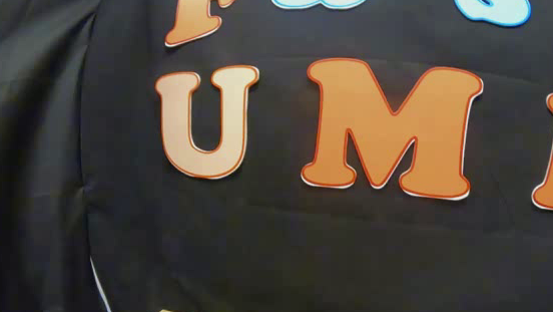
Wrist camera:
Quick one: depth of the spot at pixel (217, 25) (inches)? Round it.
I'd estimate 31 inches.
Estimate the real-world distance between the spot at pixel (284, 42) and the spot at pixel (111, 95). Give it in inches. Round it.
My estimate is 22 inches.
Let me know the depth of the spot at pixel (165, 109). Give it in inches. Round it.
The camera is 33 inches from the spot at pixel (165, 109).
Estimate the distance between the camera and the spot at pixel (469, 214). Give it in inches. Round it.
About 24 inches from the camera.
